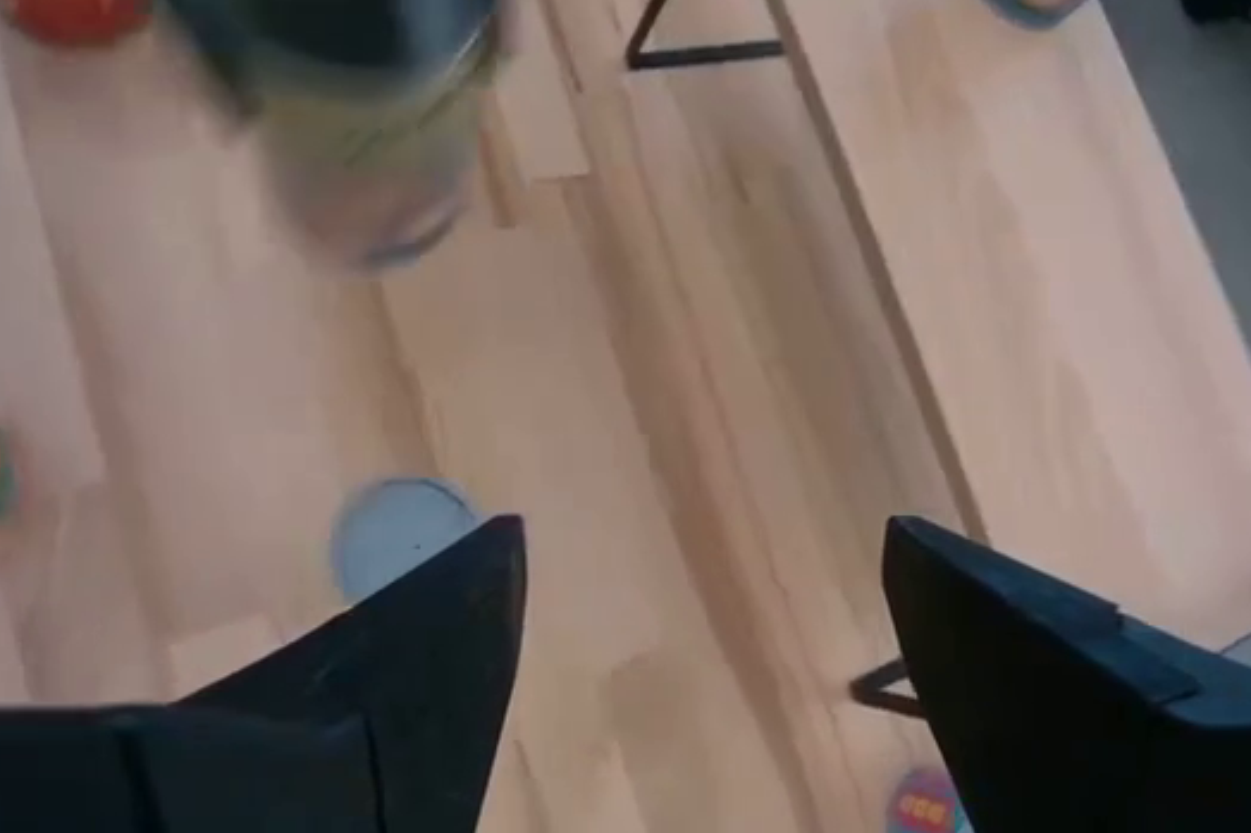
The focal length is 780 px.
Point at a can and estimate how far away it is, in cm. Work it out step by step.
Pixel: (402, 538)
Edges: (333, 563), (454, 487)
Size in the image = √((454 − 333)² + (563 − 487)²) = 143 px
Physical size ≈ 5.9 cm
Depth = focal length × physical size ÷ size in the image = 780 × 5.9 ÷ 143 = 32.2 cm
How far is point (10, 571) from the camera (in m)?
0.328
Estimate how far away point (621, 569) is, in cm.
41.4
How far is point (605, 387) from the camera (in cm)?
43.2
